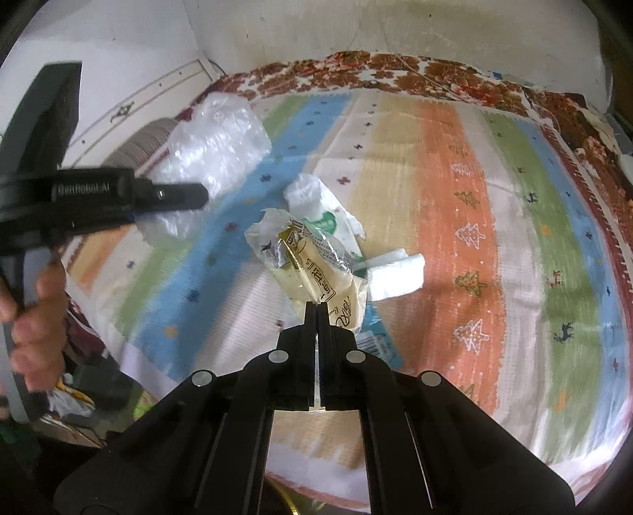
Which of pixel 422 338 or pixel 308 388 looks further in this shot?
pixel 422 338

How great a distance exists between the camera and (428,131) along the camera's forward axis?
1.413ft

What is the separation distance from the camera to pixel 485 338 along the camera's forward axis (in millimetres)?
190

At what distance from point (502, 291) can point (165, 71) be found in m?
1.53

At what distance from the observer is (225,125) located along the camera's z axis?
5.67 inches

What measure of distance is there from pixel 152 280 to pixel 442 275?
0.40 m

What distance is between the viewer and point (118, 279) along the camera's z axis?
0.34 meters

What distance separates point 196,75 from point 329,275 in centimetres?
147.6

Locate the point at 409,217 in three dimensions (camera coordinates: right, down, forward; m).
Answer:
(0.125, -0.043, 0.300)

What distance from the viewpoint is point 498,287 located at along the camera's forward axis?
22.0cm

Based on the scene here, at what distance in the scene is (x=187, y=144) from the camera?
13.4 cm

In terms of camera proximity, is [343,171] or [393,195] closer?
[393,195]

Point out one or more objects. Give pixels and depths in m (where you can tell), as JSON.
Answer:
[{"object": "printed clear sleeve", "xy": [376, 341]}, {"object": "yellowish wrapper", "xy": [316, 273], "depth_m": 0.132}, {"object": "white packet", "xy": [320, 210], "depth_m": 0.314}]

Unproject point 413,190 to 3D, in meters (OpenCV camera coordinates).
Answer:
(0.145, -0.087, 0.327)

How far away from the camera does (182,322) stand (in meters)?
0.27

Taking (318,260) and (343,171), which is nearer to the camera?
(318,260)

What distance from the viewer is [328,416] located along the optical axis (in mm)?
177

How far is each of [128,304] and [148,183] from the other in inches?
11.91
